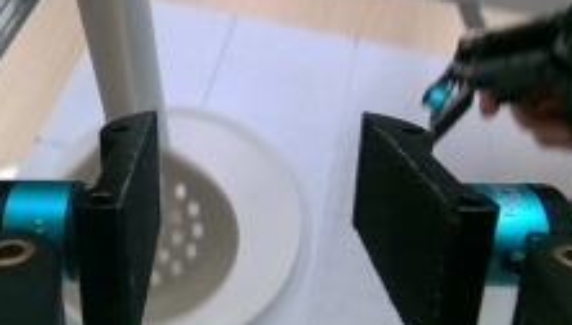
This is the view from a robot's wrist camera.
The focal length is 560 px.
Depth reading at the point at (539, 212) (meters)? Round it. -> 0.09m
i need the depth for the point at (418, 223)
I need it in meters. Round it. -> 0.09m
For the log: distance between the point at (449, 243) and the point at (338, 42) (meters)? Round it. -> 0.50m
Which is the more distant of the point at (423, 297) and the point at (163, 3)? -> the point at (163, 3)
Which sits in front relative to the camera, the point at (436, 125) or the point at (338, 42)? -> the point at (436, 125)
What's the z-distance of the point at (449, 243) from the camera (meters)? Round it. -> 0.08m
